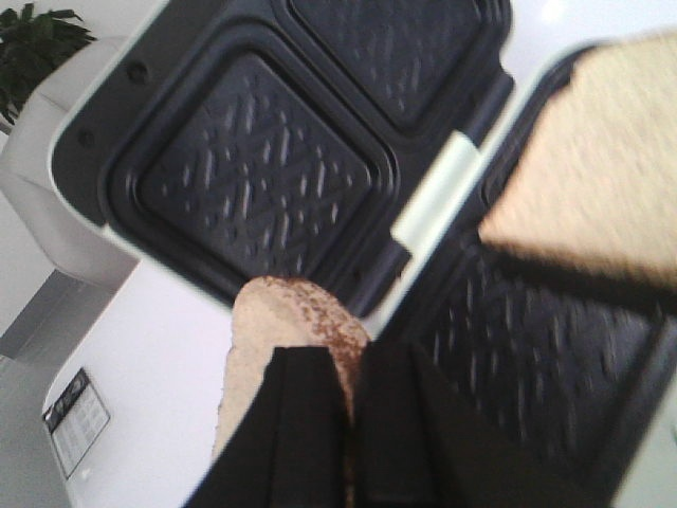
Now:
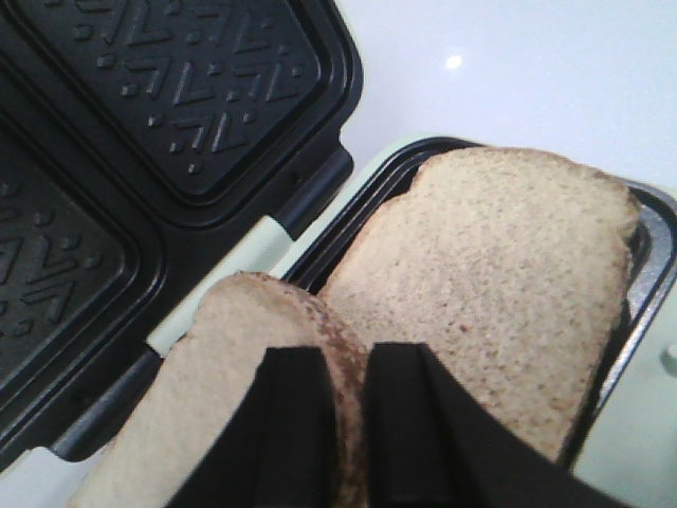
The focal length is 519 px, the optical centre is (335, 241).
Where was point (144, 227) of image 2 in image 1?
[378, 151]
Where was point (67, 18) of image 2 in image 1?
[322, 13]
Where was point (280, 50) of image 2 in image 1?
[449, 4]
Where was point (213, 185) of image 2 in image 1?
[416, 115]
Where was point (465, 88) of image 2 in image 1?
[592, 2]
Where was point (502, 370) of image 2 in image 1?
out of view
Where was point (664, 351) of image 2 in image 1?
out of view
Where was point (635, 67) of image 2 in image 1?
out of view
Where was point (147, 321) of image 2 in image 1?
[388, 219]
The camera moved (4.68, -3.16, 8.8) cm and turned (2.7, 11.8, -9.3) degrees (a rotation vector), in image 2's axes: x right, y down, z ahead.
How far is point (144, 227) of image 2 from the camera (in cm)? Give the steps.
Match in image 1: (378, 151)
Lens distortion: small
Without the rotation = (378, 151) rotated by (-2.7, -11.8, 9.3) degrees = (283, 175)
Parallax in x = 283 - 144 = 139 px
Pixels from centre = 283 - 335 = -52 px
Depth = (focal length * move right - pixels from centre * move ahead) / parallax = (519 * 4.68 - (-52) * 8.8) / 139 = (2428.92 - (-457.6)) / 139 = 2886.52 / 139 = 20.8 cm
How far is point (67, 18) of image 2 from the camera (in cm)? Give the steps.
Match in image 1: (322, 13)
Lens distortion: small
Without the rotation = (322, 13) rotated by (-2.7, -11.8, 9.3) degrees = (250, 30)
Parallax in x = 250 - 67 = 183 px
Pixels from centre = 250 - 335 = -85 px
Depth = (focal length * move right - pixels from centre * move ahead) / parallax = (519 * 4.68 - (-85) * 8.8) / 183 = (2428.92 - (-748)) / 183 = 3176.92 / 183 = 17.4 cm
